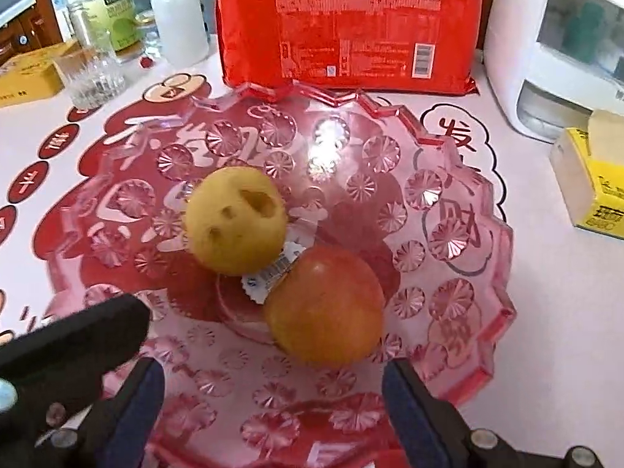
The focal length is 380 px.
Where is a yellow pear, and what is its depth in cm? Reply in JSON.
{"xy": [238, 222], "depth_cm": 21.4}
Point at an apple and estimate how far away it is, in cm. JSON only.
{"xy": [327, 308], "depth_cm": 18.1}
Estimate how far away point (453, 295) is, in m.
0.193
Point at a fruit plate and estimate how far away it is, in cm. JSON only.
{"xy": [456, 234], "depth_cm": 21.3}
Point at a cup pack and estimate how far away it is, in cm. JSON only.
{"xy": [352, 26], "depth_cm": 30.8}
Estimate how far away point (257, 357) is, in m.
0.222
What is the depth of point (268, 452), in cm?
14.5
